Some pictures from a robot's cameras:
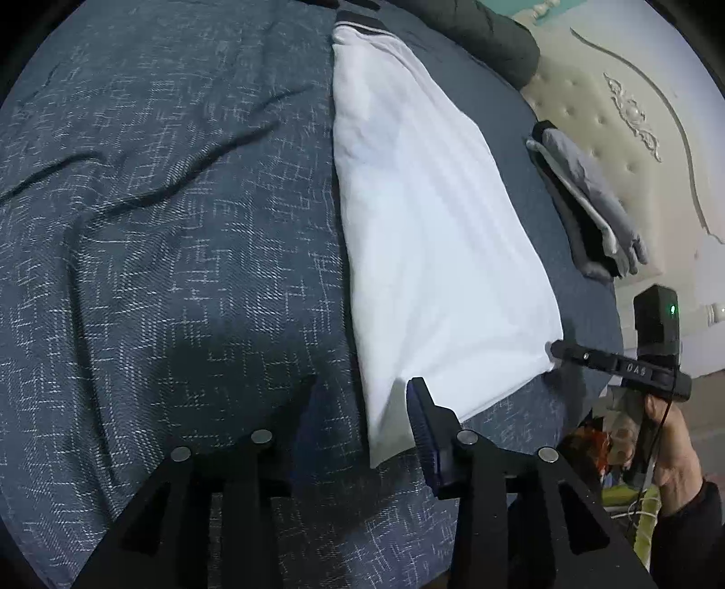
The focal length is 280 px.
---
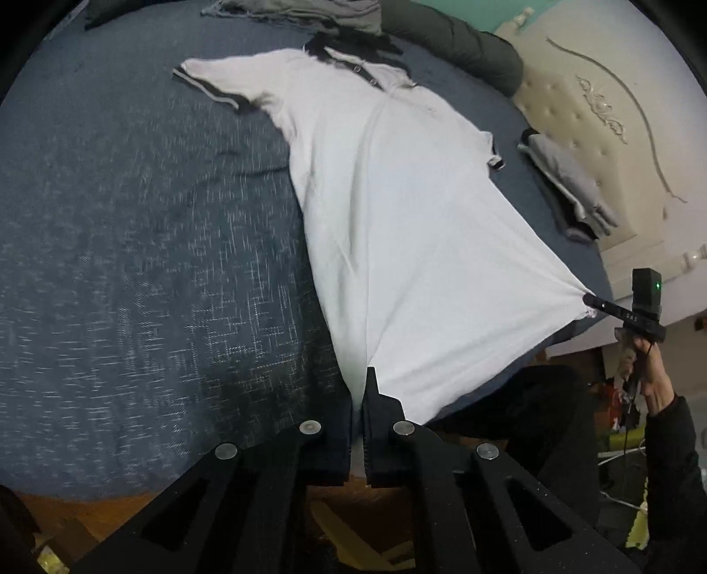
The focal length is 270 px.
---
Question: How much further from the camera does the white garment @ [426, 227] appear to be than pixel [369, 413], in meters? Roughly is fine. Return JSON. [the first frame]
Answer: {"estimate_m": 0.06}

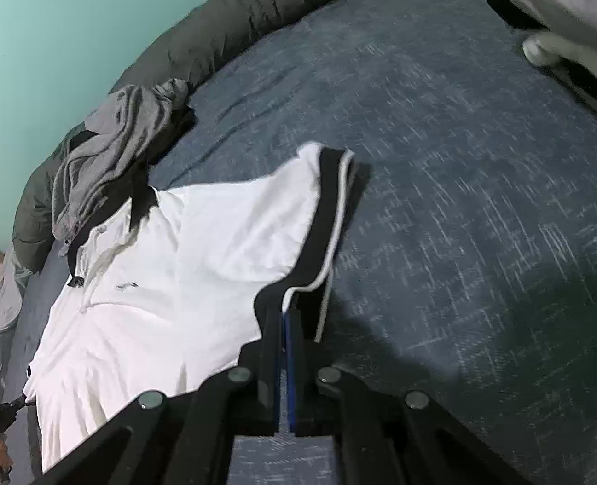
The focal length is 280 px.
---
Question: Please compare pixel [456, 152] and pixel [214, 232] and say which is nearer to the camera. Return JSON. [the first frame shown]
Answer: {"estimate": "pixel [214, 232]"}

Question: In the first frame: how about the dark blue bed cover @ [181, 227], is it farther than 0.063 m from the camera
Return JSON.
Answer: {"estimate": true}

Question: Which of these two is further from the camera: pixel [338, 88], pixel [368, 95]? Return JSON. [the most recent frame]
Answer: {"estimate": "pixel [338, 88]"}

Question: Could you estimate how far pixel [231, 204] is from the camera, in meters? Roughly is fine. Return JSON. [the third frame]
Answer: {"estimate_m": 0.21}

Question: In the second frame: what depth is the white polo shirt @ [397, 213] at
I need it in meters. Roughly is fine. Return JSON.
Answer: {"estimate_m": 0.29}

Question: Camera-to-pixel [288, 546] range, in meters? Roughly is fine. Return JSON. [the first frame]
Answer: {"estimate_m": 0.09}

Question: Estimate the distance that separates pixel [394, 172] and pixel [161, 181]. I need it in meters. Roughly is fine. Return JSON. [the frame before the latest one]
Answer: {"estimate_m": 0.27}

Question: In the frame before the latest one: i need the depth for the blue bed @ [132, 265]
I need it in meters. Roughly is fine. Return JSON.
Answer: {"estimate_m": 0.16}

